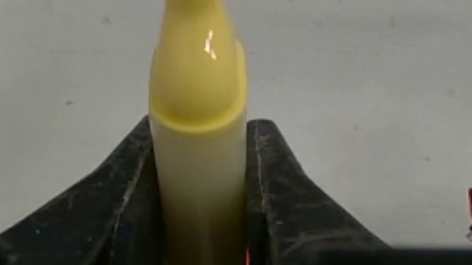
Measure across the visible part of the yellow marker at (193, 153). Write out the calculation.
Real size: about 1.4 cm
Edges: (154, 153), (244, 153)
Size in the image = 244 - 154 = 90 px
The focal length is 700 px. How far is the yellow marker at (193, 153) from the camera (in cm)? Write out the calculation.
Depth = focal length * real size / size in the image = 700 * 1.4 / 90 = 10.9 cm
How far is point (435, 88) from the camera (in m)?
0.406
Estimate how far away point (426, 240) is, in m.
0.368
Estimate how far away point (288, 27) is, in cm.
40.6
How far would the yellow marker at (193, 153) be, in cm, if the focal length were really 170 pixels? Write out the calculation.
Depth = focal length * real size / size in the image = 170 * 1.4 / 90 = 2.6 cm
